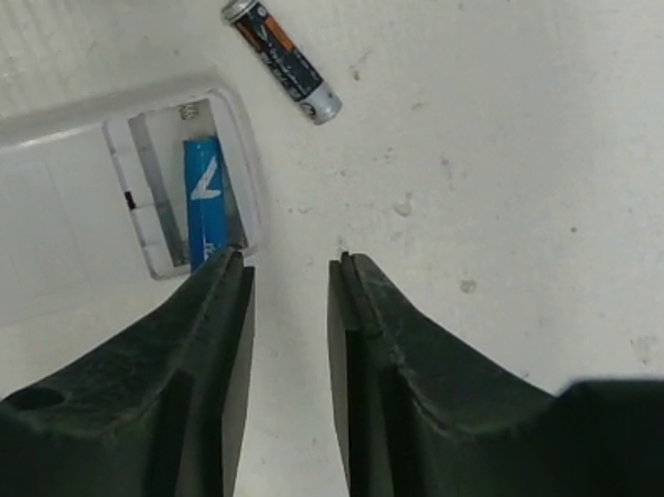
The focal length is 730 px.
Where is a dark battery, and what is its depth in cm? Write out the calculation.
Location: (247, 15)
Endpoints: (234, 0), (332, 116)
Span in pixels = sqrt((332 - 234)^2 + (116 - 0)^2) = 152 px
Physical span ≈ 4.1 cm
Distance from the camera = focal length * physical span / span in pixels = 730 * 4.1 / 152 = 19.7 cm
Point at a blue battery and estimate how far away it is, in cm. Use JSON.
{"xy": [207, 222], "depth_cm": 19.6}
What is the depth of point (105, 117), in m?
0.188
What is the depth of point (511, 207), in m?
0.231
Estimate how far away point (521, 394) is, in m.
0.077
